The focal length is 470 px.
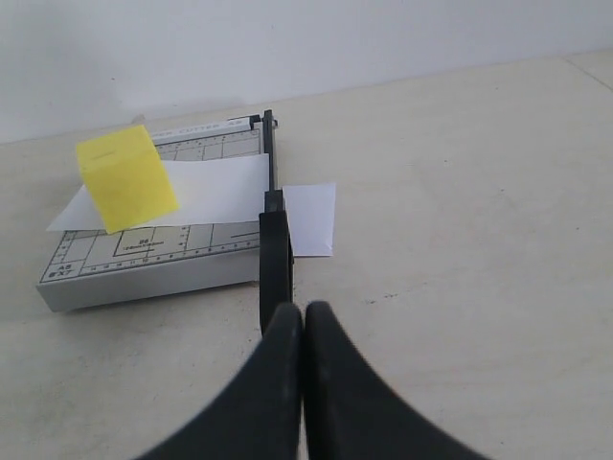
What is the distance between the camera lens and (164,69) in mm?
650

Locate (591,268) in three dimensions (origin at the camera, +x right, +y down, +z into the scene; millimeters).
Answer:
(205, 42, 341)

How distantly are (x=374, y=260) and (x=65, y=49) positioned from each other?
0.512m

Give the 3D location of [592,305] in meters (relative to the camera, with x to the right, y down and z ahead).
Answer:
(0.190, 0.063, 0.315)

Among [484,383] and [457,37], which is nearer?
[484,383]

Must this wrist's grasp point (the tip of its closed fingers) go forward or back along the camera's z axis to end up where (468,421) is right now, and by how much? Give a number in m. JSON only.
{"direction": "forward", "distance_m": 0.146}

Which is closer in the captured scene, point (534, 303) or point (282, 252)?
point (282, 252)

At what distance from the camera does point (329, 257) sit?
0.393 m

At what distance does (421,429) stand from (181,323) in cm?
31.7

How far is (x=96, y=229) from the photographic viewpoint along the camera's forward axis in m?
0.407

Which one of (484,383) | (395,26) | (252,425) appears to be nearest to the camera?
(252,425)

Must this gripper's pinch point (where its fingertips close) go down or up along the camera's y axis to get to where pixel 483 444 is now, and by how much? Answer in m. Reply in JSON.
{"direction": "down", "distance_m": 0.093}

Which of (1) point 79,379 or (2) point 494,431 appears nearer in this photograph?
(2) point 494,431

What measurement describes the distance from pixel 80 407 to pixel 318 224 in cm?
23.0

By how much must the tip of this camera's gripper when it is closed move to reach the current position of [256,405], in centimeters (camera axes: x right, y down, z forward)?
(-0.7, -0.2, -4.7)

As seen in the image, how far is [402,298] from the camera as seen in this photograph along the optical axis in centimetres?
34.5

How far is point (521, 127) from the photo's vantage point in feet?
1.684

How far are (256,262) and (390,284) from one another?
10.4cm

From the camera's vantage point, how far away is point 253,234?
1.213 ft

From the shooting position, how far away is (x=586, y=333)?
0.298 metres

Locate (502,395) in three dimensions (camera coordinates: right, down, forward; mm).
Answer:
(114, 107, 275)

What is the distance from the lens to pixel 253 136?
19.74 inches

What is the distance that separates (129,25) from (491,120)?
463 millimetres

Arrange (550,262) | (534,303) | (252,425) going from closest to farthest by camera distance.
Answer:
(252,425) → (534,303) → (550,262)

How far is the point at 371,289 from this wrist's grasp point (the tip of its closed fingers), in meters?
0.244

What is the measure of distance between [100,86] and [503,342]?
1.979ft

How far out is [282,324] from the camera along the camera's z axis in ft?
0.335
